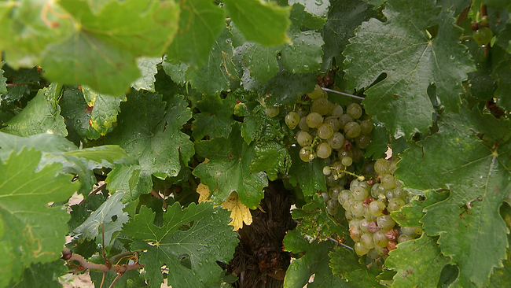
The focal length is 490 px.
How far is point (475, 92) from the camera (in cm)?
46.7
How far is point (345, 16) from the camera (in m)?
0.552
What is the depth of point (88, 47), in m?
0.250
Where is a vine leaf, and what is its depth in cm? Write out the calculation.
Position in the image: (150, 141)
Endpoints: (131, 198), (173, 96)
Size in the image = sqrt((173 - 131)**2 + (198 - 96)**2) = 110 px
Actual size ~ 14.4 cm
Distance from the camera = focal length * actual size / size in the image = 490 * 14.4 / 110 = 64.1 cm
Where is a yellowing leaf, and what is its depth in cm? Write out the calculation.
Position in the image: (237, 212)
Endpoints: (229, 195), (242, 226)
Size in the image = sqrt((242 - 229)**2 + (226 - 195)**2) = 34 px
Actual size ~ 4.5 cm
Distance from the camera = focal length * actual size / size in the image = 490 * 4.5 / 34 = 64.9 cm
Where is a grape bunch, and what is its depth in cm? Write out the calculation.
Position in the image: (376, 212)
Endpoints: (376, 160), (378, 256)
Size in the image = sqrt((378 - 376)**2 + (256 - 160)**2) = 96 px
Actual size ~ 10.5 cm
Distance from the camera = focal length * actual size / size in the image = 490 * 10.5 / 96 = 53.6 cm
